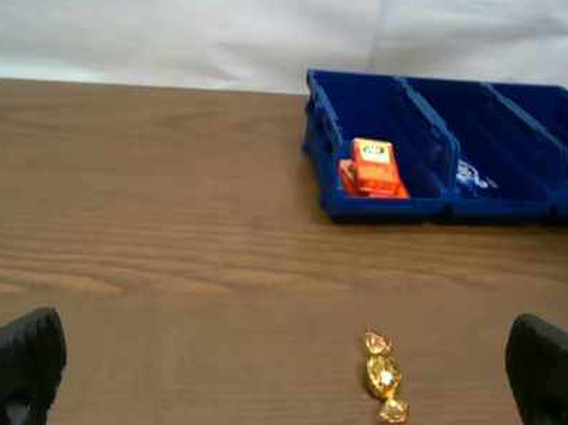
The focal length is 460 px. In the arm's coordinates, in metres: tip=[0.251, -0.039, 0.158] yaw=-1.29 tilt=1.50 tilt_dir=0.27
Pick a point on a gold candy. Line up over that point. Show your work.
Gold candy: pixel (384, 376)
Going straight down, the gripper lands: below the image
Error right in the image ≈ 0.074 m
Error up in the image ≈ 0.107 m
Image right, in the arm's axes = (cos(yaw), sin(yaw)) = (cos(-1.29), sin(-1.29)) = (0.277, -0.961)
Image up, in the arm's axes = (-sin(yaw), cos(yaw)) = (0.961, 0.277)
Move = error right × image right + error up × image up = 0.074 × (0.277, -0.961) + 0.107 × (0.961, 0.277) = (0.123, -0.041) m
New position = tip + move = (0.251, -0.039) + (0.123, -0.041) = (0.374, -0.080) m
Length of the move = √(0.123² + (-0.041)²) = 0.130 m
Lined up to begin with (within 0.02 m)? 0.130 ≥ 0.02, so no
